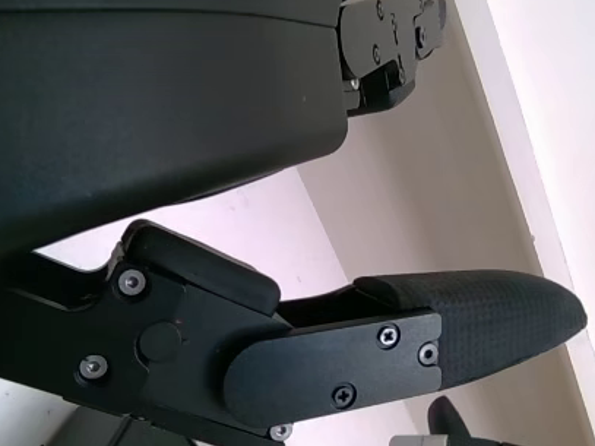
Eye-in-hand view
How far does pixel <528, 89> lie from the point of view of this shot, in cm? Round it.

It's 50 centimeters away.

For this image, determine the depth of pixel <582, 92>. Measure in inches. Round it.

Close to 19 inches.

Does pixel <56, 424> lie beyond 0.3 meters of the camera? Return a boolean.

False

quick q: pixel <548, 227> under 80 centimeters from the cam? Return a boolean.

True

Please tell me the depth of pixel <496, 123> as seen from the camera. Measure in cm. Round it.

The camera is 47 centimeters from pixel <496, 123>.

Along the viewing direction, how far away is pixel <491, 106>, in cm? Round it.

Roughly 46 centimeters.

